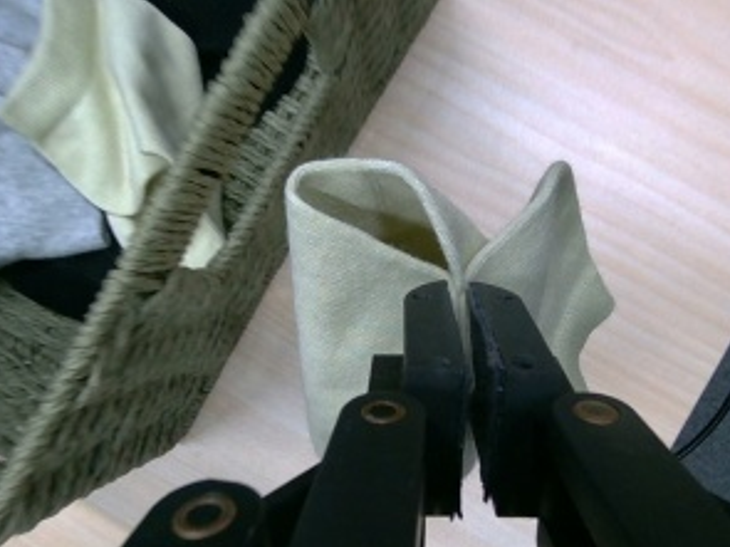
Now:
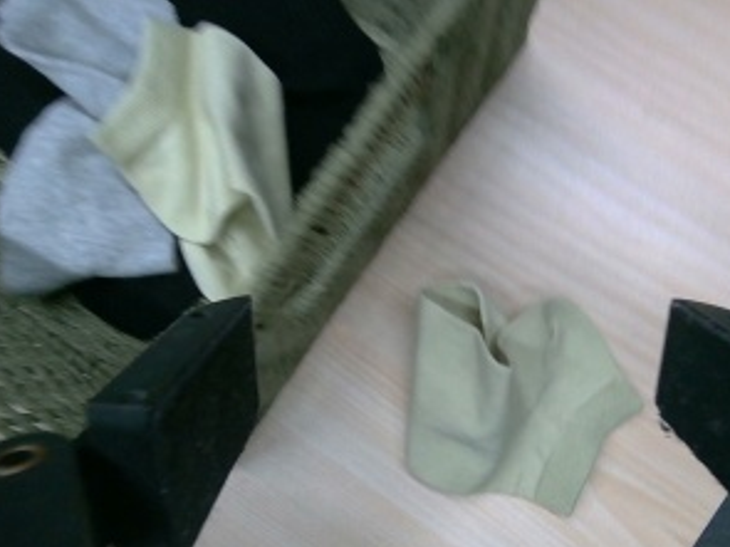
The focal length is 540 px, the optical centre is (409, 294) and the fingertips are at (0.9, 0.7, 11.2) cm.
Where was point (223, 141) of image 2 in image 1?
[130, 103]
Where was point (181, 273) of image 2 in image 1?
[111, 248]
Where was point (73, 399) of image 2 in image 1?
[5, 383]
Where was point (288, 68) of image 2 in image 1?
[202, 27]
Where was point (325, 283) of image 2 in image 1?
[239, 237]
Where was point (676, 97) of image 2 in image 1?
[603, 28]
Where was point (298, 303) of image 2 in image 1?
[209, 257]
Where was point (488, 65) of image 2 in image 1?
[399, 4]
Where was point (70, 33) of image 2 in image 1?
out of view
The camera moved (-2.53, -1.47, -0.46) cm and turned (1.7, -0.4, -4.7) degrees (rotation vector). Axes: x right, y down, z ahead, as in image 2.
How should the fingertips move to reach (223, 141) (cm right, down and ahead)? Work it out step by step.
Same point in image 1: (130, 103)
Lens distortion: small
Corrected for the turn = (130, 103) rotated by (-1.7, 0.4, 4.7) degrees = (153, 100)
Parallax in x = 153 − 223 = -70 px
Pixels from centre = 153 − 409 = -256 px
Depth = (focal length × move right − pixels from centre × move ahead) ÷ parallax = (540 × (-2.53) − (-256) × (-0.46)) ÷ (-70) = (-1366.2 − 117.76) ÷ (-70) = -1483.96 ÷ (-70) = 21.2 cm
Right of the camera = (x − centre x) × depth ÷ focal length = (223 − 409) × 21.2 ÷ 540 = -7.3 cm
Down from the camera = (y − centre y) × depth ÷ focal length = (141 − 294) × 21.2 ÷ 540 = -6.0 cm
From the fingertips = (right, down, depth) − fingertips = (-7.3, -6.0, 21.2) − (0.9, 0.7, 11.2) = (-8.2, -6.7, 10.0) cm
If I closed now, would that point be between the fingertips? no
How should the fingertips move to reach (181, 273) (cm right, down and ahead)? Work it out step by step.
Same point in image 1: (111, 248)
Lens distortion: small
Corrected for the turn = (111, 248) rotated by (-1.7, 0.4, 4.7) degrees = (121, 240)
Parallax in x = 121 − 181 = -60 px
Pixels from centre = 121 − 409 = -288 px
Depth = (focal length × move right − pixels from centre × move ahead) ÷ parallax = (540 × (-2.53) − (-288) × (-0.46)) ÷ (-60) = (-1366.2 − 132.48) ÷ (-60) = -1498.68 ÷ (-60) = 25.0 cm
Right of the camera = (x − centre x) × depth ÷ focal length = (181 − 409) × 25.0 ÷ 540 = -10.6 cm
Down from the camera = (y − centre y) × depth ÷ focal length = (273 − 294) × 25.0 ÷ 540 = -1.0 cm
From the fingertips = (right, down, depth) − fingertips = (-10.6, -1.0, 25.0) − (0.9, 0.7, 11.2) = (-11.5, -1.7, 13.8) cm
If I closed now, would that point be between the fingertips? no
